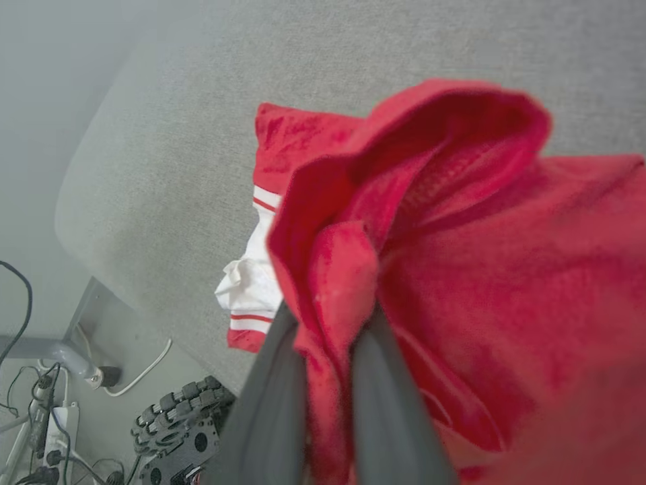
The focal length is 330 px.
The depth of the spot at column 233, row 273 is 21.7 cm.
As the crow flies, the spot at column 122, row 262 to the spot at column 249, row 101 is 20.6 cm.
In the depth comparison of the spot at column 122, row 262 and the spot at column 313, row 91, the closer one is the spot at column 313, row 91.
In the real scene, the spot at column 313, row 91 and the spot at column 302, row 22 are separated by 9.0 cm, point to point.
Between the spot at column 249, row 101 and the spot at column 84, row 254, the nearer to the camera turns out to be the spot at column 249, row 101.
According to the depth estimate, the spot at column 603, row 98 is 16.2 cm from the camera.
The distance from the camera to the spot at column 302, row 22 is 29.6 cm.
